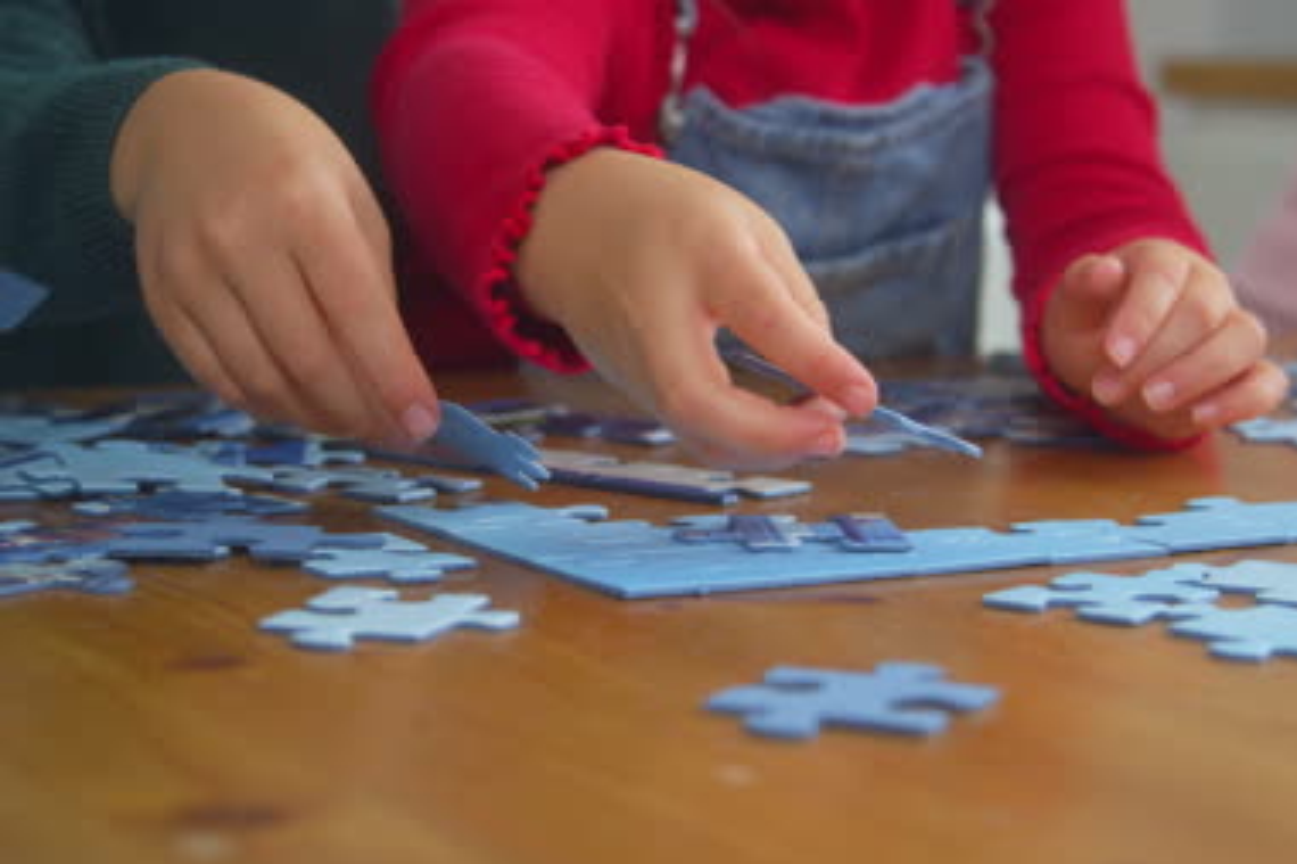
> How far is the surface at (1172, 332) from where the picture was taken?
30 inches
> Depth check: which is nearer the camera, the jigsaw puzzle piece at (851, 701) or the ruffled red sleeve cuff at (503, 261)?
the jigsaw puzzle piece
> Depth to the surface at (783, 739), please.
19 inches
